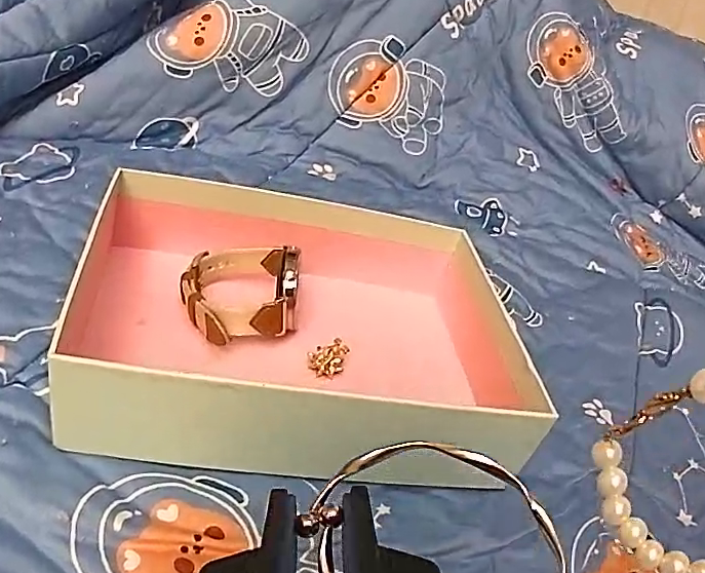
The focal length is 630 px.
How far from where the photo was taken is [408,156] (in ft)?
1.66

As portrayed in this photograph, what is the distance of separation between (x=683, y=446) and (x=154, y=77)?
0.44 meters

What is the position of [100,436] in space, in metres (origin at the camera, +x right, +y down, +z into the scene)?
(-0.095, 0.055, 0.218)

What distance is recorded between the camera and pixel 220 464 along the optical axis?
0.769ft

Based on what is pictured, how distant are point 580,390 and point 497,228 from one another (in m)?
0.18

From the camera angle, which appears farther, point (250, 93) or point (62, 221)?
point (250, 93)

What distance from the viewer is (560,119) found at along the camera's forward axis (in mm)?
565

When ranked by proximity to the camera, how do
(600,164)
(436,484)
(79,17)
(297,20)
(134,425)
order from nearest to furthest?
(134,425) < (436,484) < (79,17) < (297,20) < (600,164)

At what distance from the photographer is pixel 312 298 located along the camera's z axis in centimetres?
35.3

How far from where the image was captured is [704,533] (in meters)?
0.29

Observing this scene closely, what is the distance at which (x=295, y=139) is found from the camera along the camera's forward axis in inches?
18.96

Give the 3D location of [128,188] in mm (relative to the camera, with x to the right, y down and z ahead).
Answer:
(-119, -54, 321)

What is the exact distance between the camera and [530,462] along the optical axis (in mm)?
297

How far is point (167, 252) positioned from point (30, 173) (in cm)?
11.4

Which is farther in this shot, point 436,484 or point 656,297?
point 656,297

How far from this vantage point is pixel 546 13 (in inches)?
20.89

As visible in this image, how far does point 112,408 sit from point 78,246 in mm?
147

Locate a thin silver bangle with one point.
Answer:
(487,473)

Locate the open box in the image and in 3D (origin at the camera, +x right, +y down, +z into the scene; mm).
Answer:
(212,418), at (-50, 47, 221)
